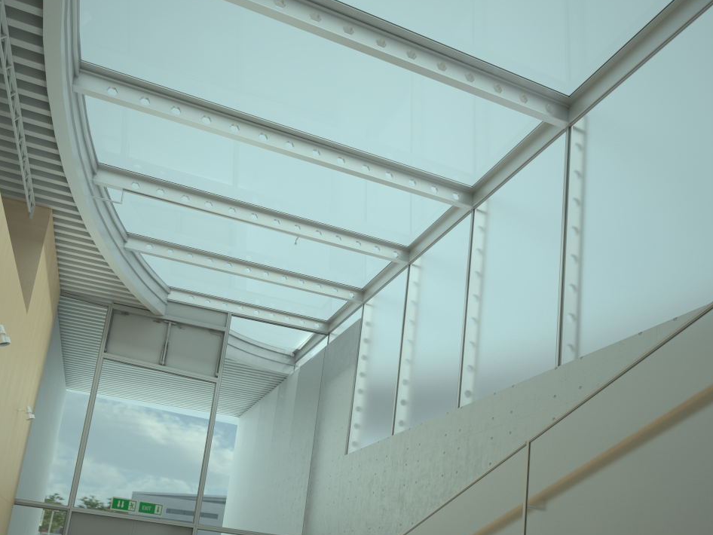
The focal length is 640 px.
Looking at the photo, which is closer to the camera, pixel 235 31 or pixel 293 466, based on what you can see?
pixel 235 31

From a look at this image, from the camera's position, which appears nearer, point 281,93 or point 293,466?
point 281,93

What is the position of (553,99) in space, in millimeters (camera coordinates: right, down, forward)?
(1918, -1559, 6961)

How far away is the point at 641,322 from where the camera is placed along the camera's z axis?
503 centimetres

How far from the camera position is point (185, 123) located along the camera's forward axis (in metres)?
7.28

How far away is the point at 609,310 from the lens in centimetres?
541

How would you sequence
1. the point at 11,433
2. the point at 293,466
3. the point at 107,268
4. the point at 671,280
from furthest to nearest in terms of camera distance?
1. the point at 293,466
2. the point at 107,268
3. the point at 11,433
4. the point at 671,280

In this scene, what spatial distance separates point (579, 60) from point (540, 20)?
620 millimetres

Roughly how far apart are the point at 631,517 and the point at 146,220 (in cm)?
846

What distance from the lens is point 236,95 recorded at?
724 centimetres

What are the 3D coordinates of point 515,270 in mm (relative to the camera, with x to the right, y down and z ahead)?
(1672, 38, 6994)

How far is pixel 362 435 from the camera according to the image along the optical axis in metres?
9.58

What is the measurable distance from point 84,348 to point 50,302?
1.18m

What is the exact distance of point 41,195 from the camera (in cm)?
825

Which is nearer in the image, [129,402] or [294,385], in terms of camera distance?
[129,402]

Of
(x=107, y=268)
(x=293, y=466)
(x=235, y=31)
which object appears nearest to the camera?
(x=235, y=31)

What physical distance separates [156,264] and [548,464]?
9016 mm

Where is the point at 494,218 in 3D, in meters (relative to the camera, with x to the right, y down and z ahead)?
(1.58, -0.53, 7.82)

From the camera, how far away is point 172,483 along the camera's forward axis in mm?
10356

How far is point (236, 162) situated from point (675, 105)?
4745mm

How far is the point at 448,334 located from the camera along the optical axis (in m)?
7.98

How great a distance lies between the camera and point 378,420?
30.1 ft

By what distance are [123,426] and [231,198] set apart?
4.38 meters
